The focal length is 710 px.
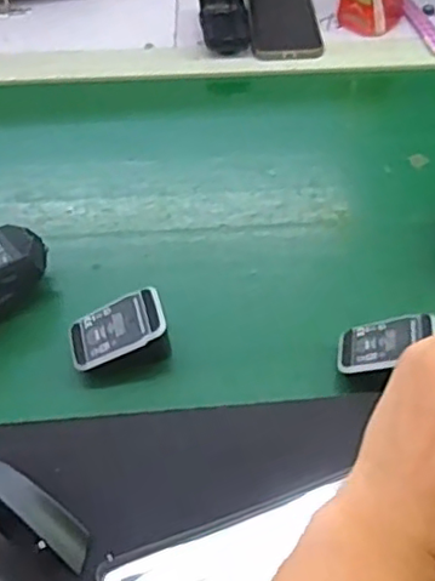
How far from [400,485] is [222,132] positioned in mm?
490

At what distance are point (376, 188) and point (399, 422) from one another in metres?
0.368

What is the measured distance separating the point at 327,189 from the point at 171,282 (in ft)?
0.549

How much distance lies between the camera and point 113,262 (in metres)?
0.583

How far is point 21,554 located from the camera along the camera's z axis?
42.1 cm

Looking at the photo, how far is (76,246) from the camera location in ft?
1.948

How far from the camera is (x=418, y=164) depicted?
63.4 cm

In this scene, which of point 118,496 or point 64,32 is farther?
point 64,32

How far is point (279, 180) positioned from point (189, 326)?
0.584 feet

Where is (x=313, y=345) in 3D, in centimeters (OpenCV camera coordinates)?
(7.1, 4.0, 52.3)

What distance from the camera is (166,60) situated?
2.460 ft

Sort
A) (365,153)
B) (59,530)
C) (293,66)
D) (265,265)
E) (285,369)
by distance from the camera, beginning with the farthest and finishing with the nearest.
(293,66) → (365,153) → (265,265) → (285,369) → (59,530)

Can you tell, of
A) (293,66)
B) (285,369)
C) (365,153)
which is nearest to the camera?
(285,369)

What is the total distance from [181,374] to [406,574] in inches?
10.60

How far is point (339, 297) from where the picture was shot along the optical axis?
0.550 metres

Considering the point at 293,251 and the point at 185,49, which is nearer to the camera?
the point at 293,251

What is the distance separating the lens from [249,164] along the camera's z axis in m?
0.655

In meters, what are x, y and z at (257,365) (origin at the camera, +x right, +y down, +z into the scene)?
(0.029, 0.053, 0.513)

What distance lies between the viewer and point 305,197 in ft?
2.024

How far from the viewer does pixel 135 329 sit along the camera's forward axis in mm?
496

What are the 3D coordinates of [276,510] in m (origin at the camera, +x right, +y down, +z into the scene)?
(0.032, 0.116, 0.389)

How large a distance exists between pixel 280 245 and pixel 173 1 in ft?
1.265

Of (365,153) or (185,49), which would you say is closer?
(365,153)
